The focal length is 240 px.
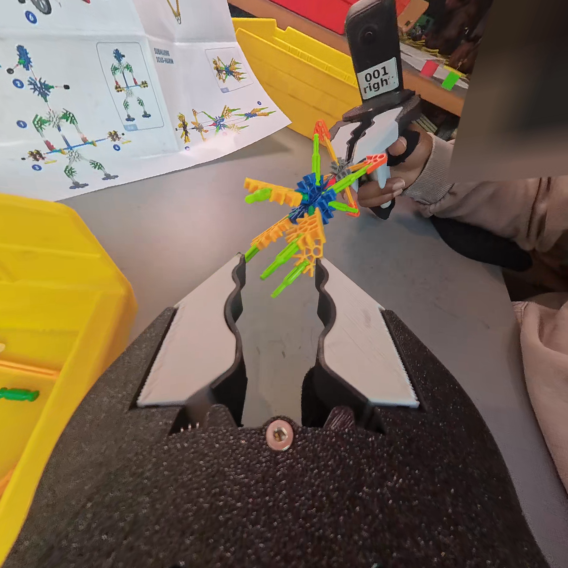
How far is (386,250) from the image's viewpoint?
0.321 metres

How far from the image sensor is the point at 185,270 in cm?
22.0

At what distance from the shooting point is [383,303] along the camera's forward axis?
26.4 centimetres

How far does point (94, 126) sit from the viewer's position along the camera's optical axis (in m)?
0.255

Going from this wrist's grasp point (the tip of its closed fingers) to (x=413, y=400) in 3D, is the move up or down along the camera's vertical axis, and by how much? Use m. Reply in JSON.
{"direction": "down", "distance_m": 0.045}

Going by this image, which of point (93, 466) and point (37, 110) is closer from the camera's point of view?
point (93, 466)

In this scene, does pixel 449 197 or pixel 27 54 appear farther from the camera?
pixel 449 197

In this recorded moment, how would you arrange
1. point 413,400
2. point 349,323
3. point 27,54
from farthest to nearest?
point 27,54 → point 349,323 → point 413,400

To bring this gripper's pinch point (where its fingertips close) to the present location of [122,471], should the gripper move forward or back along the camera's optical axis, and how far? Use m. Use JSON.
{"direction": "back", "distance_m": 0.105}

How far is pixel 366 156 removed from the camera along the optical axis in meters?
0.178

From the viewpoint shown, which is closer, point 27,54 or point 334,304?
point 334,304

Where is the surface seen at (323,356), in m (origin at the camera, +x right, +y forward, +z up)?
(0.013, 0.075, -0.023)

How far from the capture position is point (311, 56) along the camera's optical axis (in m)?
0.520

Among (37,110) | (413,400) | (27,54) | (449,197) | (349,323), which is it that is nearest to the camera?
(413,400)

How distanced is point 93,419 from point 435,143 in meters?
0.389

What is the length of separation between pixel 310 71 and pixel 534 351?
48.3cm

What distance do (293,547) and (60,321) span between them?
0.188 metres

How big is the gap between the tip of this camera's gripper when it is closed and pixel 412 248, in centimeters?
26.5

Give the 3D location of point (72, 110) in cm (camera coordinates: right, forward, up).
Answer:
(-21.1, 23.8, 17.3)

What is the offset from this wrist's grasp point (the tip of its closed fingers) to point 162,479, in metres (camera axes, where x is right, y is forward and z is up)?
(-0.023, -0.107, -0.052)

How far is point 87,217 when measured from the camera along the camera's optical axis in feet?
0.733

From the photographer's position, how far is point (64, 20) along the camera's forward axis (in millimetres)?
202

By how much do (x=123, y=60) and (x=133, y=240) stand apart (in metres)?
0.192

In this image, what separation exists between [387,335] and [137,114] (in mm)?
353

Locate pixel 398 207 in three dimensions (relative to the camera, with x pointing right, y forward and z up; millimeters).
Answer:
(191, 398, 128)

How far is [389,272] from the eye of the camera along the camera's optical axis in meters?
0.298

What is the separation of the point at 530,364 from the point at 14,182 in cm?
53.4
